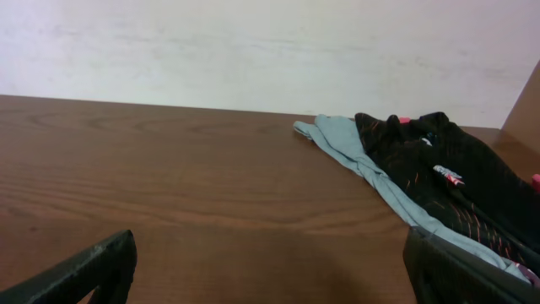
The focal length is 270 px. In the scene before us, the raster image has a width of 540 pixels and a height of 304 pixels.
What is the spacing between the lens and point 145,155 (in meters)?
0.435

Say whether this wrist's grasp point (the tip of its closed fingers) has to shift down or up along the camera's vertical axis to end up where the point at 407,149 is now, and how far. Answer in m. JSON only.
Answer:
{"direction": "up", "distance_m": 0.038}

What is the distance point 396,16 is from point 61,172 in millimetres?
626

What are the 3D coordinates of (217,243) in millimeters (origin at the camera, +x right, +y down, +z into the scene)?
(-55, 102, 299)

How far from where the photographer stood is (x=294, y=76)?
0.581m

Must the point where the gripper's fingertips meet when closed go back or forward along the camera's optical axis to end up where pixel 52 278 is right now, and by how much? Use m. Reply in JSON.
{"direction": "back", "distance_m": 0.029}

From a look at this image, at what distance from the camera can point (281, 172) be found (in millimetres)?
423

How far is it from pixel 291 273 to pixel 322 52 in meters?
0.437

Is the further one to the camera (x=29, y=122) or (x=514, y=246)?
(x=29, y=122)

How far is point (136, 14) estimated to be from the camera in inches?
20.69

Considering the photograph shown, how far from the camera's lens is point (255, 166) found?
1.415 ft

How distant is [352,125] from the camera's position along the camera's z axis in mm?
538

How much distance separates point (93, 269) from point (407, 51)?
2.049 ft

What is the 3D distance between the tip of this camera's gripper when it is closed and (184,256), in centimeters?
21.8

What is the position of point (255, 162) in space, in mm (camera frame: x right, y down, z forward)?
(-20, 19, 441)

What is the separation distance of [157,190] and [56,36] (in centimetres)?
43.5

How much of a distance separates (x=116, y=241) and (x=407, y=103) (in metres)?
0.644

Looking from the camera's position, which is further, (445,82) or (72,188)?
(445,82)

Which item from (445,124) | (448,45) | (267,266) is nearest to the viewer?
(267,266)

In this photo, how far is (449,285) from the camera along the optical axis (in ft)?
0.231

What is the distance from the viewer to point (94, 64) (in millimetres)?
573

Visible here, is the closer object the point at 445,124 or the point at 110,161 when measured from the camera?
the point at 110,161

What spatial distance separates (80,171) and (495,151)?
732 mm

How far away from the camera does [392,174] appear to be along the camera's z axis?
409mm

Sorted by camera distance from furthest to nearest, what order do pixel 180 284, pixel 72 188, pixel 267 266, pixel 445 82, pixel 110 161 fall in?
pixel 445 82, pixel 110 161, pixel 72 188, pixel 267 266, pixel 180 284

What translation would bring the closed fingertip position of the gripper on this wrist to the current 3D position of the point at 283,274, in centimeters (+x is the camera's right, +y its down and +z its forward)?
(1.7, 8.8, 17.8)

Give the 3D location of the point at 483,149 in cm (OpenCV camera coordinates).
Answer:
(34.1, -0.1, 42.9)
